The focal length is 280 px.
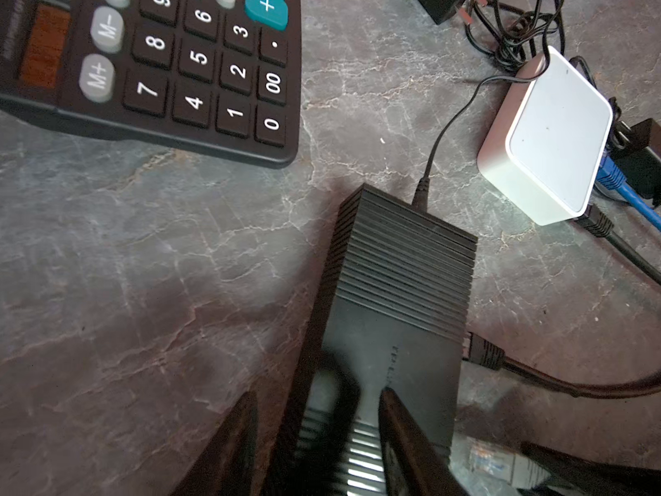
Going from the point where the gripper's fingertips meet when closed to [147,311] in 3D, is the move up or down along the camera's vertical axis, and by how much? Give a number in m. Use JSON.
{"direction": "up", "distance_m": 0.026}

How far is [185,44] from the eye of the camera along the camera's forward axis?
119mm

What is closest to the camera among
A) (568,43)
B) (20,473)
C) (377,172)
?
(20,473)

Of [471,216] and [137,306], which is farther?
[471,216]

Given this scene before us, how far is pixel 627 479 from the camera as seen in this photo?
13.6 cm

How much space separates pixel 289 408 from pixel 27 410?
92 millimetres

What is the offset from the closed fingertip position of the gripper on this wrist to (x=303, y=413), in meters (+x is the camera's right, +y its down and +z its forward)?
(-0.005, 0.006, 0.007)

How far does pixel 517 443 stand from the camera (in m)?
0.159

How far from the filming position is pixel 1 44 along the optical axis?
0.089m

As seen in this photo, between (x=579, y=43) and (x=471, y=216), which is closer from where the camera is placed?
(x=471, y=216)

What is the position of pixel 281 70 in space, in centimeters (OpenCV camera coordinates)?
(-2.5, -8.5, 14.1)

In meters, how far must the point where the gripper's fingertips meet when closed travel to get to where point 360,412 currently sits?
0.023

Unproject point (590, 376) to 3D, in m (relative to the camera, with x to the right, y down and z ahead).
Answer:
(0.167, 0.077, 0.188)

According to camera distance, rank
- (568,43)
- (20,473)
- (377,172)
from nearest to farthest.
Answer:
(20,473) → (377,172) → (568,43)

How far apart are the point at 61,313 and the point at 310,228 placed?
10.7 cm

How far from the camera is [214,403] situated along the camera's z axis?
11.4cm

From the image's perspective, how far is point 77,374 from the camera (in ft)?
0.329

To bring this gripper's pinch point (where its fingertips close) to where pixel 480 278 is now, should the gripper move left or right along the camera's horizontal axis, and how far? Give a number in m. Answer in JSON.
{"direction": "right", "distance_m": 0.096}

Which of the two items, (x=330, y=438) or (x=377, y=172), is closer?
(x=330, y=438)

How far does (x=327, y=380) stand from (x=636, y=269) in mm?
271

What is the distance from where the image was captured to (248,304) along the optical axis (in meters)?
0.126

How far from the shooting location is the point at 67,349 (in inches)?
3.97

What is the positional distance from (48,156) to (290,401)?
13.9 cm

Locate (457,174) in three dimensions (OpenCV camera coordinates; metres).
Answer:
(0.082, -0.045, 0.187)

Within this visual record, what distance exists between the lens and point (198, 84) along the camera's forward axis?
0.388 feet

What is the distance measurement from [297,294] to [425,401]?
0.069m

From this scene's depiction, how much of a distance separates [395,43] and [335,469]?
230mm
